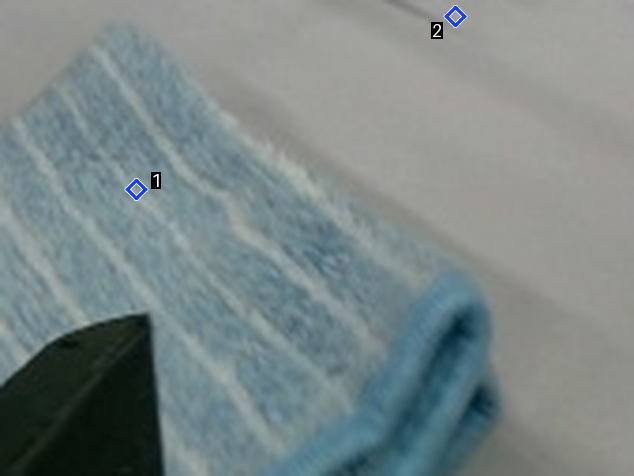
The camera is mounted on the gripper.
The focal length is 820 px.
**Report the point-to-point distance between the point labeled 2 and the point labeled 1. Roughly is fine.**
11 centimeters

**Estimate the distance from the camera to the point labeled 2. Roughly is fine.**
24 centimeters

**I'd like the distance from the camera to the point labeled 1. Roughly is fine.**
19 centimeters

